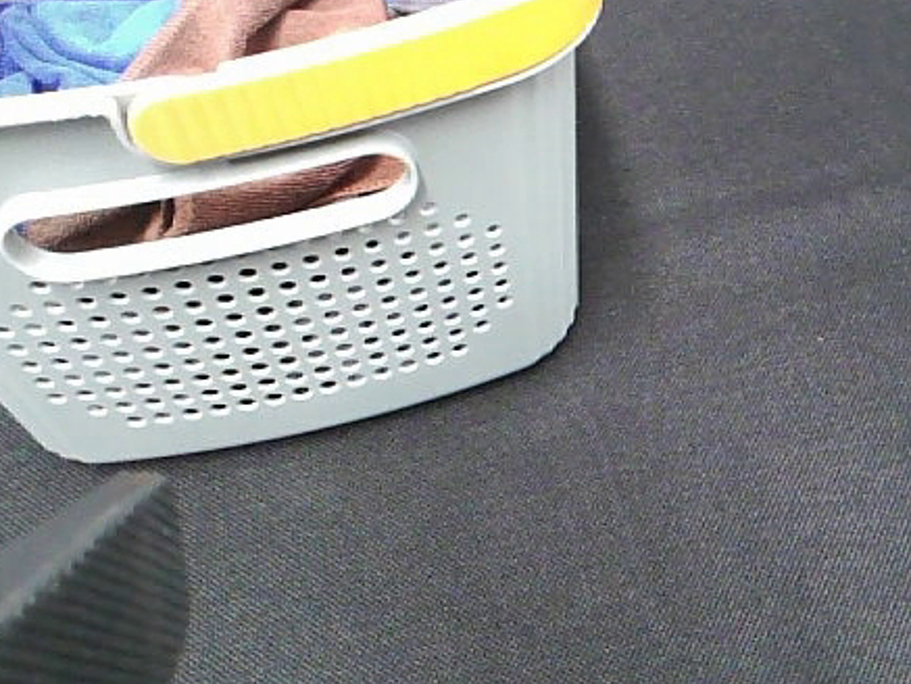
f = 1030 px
the grey basket located at (299,322) approach depth from the fingertips ... 0.231 m.
lateral correction for the grey basket located at (299,322) ... Left.
